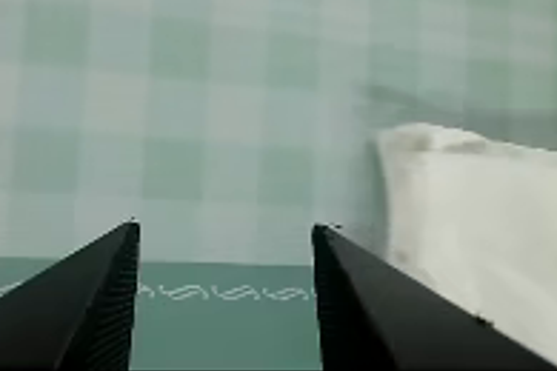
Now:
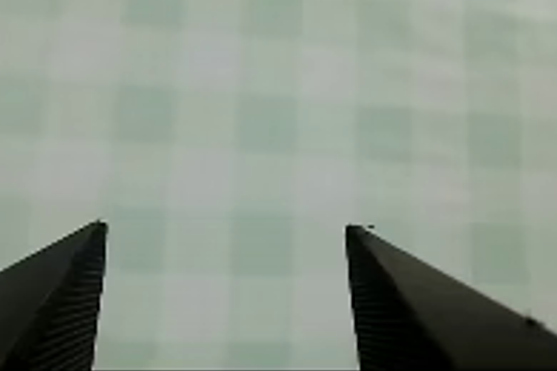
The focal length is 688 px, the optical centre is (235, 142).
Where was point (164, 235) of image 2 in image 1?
[82, 29]
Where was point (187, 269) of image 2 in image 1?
[104, 62]
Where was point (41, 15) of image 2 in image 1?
out of view
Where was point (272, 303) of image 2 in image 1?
[184, 97]
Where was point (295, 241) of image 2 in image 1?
[208, 41]
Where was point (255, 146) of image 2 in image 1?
out of view
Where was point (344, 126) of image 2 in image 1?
out of view
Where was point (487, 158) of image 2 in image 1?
out of view
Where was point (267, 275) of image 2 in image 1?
[180, 71]
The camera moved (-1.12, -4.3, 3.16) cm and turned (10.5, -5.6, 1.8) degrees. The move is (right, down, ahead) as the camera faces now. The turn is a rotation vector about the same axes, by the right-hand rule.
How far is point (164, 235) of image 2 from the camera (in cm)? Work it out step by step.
In image 1: (82, 29)
Lens distortion: small
Without the rotation = (82, 29) rotated by (-10.5, 5.6, -1.8) degrees = (151, 161)
Shift in y = 161 − 235 = -74 px
Pixels from centre = 161 − 142 = 19 px
Depth = (focal length × move down − pixels from centre × move ahead) / shift = (688 × (-4.3) − 19 × 3.16) / (-74) = (-2958.4 − 60.04) / (-74) = -3018.44 / (-74) = 40.8 cm
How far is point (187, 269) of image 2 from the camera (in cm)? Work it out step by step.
In image 1: (104, 62)
Lens distortion: small
Without the rotation = (104, 62) rotated by (-10.5, 5.6, -1.8) degrees = (173, 192)
Shift in y = 192 − 269 = -77 px
Pixels from centre = 192 − 142 = 50 px
Depth = (focal length × move down − pixels from centre × move ahead) / shift = (688 × (-4.3) − 50 × 3.16) / (-77) = (-2958.4 − 158) / (-77) = -3116.4 / (-77) = 40.5 cm
